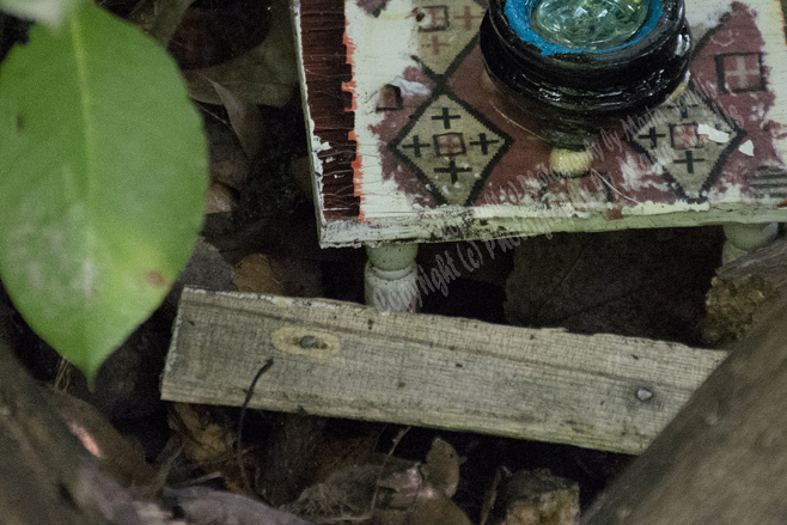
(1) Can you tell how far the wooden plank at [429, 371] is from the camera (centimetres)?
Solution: 29.3 cm.
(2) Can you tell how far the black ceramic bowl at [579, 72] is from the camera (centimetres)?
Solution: 27.4 cm.
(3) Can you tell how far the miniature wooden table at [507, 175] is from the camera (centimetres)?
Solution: 29.2 cm.
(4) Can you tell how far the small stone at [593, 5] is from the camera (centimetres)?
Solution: 28.3 cm.
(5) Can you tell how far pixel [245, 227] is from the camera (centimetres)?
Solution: 31.7 cm.
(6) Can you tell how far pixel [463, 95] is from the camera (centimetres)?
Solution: 29.9 cm.
